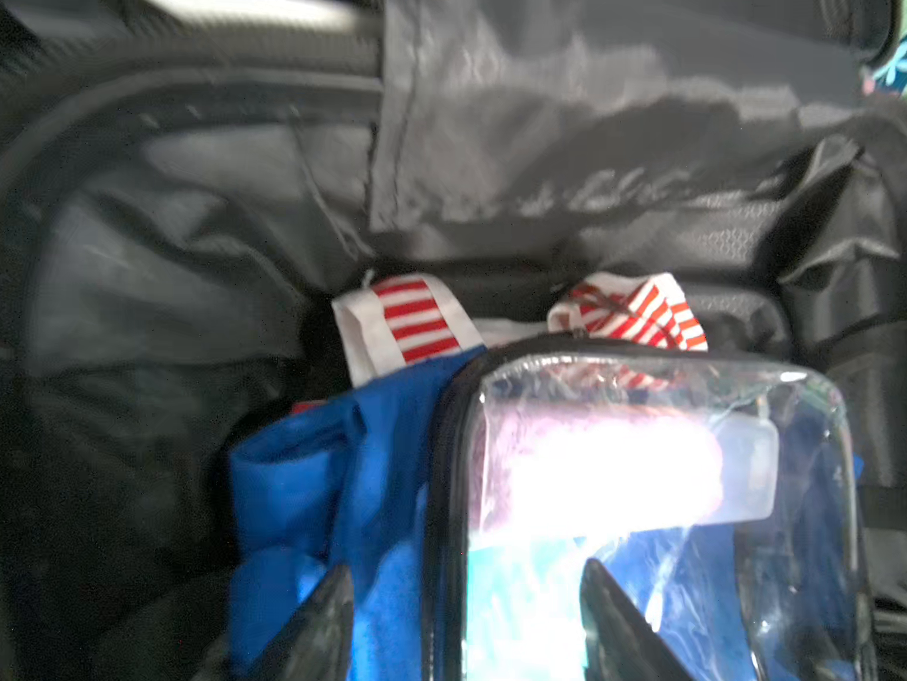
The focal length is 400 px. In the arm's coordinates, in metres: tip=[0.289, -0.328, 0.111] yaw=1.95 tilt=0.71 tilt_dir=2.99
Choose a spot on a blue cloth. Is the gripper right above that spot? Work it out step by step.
Blue cloth: at (306, 477)
Spot straight below the gripper: (461, 576)
Offset right in the image ≈ -0.036 m
Offset up in the image ≈ 0.021 m
Image right, in the arm's axes = (cos(yaw), sin(yaw)) = (cos(1.95), sin(1.95)) = (-0.370, 0.929)
Image up, in the arm's axes = (-sin(yaw), cos(yaw)) = (-0.929, -0.370)
Move = offset right * image right + offset up * image up = -0.036 * (-0.370, 0.929) + 0.021 * (-0.929, -0.370) = (-0.006, -0.041) m
Target = tip + move = (0.289, -0.328) + (-0.006, -0.041) = (0.283, -0.369) m
Length of the move = sqrt((-0.006)^2 + (-0.041)^2) = 0.041 m
Lined up (within 0.02 m)? 0.041 >= 0.02, so no
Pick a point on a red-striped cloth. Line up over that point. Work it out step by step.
Red-striped cloth: at (417, 317)
Spot straight below the gripper: (461, 576)
Offset right in the image ≈ 0.004 m
Offset up in the image ≈ 0.074 m
Image right, in the arm's axes = (cos(yaw), sin(yaw)) = (cos(1.95), sin(1.95)) = (-0.370, 0.929)
Image up, in the arm's axes = (-sin(yaw), cos(yaw)) = (-0.929, -0.370)
Move = offset right * image right + offset up * image up = 0.004 * (-0.370, 0.929) + 0.074 * (-0.929, -0.370) = (-0.070, -0.024) m
Target = tip + move = (0.289, -0.328) + (-0.070, -0.024) = (0.219, -0.352) m
Length of the move = sqrt((-0.070)^2 + (-0.024)^2) = 0.074 m
Lined up to begin with (within 0.02 m)? 0.074 >= 0.02, so no
